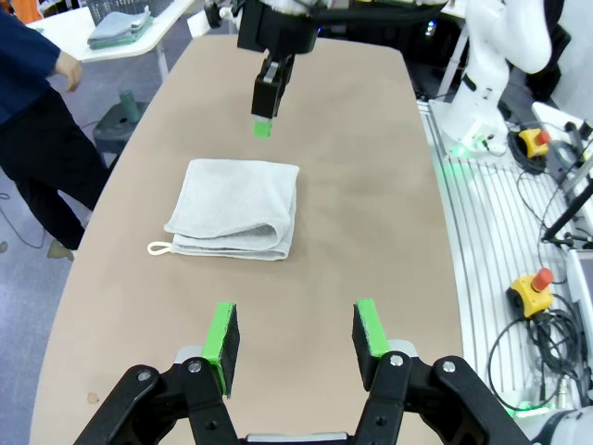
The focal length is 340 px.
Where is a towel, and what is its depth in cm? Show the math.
Location: (235, 208)
Endpoints: (176, 206), (295, 212)
Span in pixels = sqrt((295 - 176)^2 + (212 - 206)^2) = 119 px
Physical span ≈ 19.1 cm
Depth = focal length * physical span / span in pixels = 340 * 19.1 / 119 = 54.6 cm
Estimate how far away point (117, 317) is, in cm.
41.7
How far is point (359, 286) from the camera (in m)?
0.461
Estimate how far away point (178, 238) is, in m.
0.487
